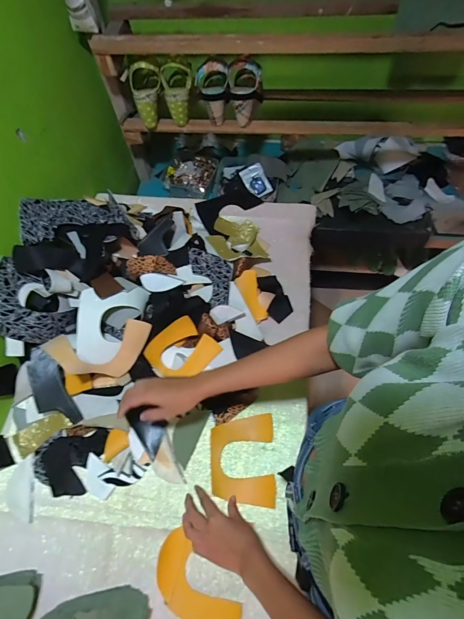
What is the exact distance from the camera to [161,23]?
2.708 feet

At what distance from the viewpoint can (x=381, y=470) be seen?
0.793 feet

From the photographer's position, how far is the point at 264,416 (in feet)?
2.116

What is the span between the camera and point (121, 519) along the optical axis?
1.897ft

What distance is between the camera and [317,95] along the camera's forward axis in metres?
0.925

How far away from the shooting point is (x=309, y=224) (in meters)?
0.869

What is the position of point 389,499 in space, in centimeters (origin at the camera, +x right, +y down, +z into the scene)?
(10.8, 13.1, 22.6)

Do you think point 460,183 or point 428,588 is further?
point 460,183

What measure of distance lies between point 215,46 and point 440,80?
2.277ft

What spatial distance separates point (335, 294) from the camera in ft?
5.202

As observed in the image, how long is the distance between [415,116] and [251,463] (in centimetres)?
101.5

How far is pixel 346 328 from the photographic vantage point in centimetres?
38.9

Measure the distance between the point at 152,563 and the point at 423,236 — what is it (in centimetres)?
101.3

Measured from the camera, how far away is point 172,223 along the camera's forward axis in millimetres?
766

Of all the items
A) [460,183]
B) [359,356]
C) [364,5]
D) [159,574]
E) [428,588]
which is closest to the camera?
[428,588]

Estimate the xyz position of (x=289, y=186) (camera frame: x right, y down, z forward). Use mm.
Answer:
(188, -402, 1075)

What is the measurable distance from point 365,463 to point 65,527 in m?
0.573

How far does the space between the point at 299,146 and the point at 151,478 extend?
3.726 ft

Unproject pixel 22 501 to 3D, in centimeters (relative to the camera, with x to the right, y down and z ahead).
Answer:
(-38.1, 34.8, 59.7)

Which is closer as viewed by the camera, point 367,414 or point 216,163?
point 367,414

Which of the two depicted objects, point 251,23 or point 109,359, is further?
point 251,23

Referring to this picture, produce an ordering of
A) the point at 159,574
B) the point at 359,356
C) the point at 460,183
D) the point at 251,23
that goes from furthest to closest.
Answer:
the point at 460,183 → the point at 251,23 → the point at 159,574 → the point at 359,356

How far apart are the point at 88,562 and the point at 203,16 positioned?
1.162m
